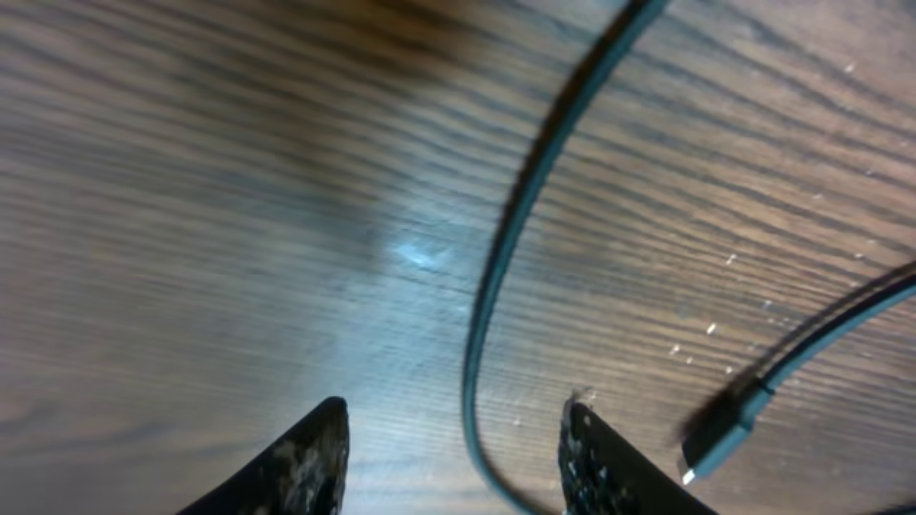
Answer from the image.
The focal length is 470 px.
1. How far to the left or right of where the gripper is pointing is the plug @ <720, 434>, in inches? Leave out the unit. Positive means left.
-3.2
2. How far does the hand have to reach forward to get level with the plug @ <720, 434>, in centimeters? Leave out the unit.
3.2
